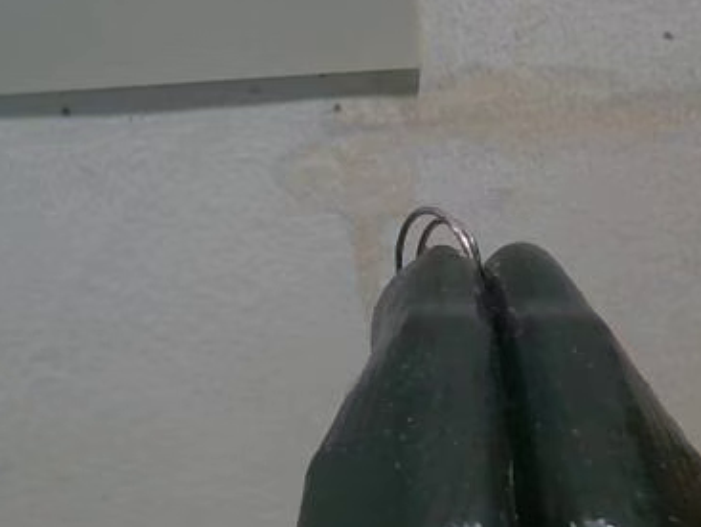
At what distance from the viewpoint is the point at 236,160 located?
32.8 cm

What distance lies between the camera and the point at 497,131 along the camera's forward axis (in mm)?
312

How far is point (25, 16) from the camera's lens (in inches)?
12.22

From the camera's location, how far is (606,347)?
7.1cm

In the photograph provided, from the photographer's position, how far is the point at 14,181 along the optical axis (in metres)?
0.342

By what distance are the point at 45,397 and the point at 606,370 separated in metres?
0.368

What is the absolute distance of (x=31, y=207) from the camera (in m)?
0.347

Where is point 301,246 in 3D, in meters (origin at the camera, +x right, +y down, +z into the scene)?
(-0.021, -0.008, 0.342)

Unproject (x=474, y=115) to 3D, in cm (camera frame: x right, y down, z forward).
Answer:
(5.0, -6.0, 31.0)

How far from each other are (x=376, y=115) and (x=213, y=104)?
6.7 cm

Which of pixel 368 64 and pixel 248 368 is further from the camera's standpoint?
pixel 248 368

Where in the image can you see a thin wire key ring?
(435, 234)

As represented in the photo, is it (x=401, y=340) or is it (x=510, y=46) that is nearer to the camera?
(x=401, y=340)

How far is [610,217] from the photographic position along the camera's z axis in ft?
1.057

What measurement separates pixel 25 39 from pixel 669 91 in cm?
25.8

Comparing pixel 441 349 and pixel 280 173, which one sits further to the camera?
pixel 280 173

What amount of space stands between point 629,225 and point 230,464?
0.740 feet

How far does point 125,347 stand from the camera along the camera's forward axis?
0.373m
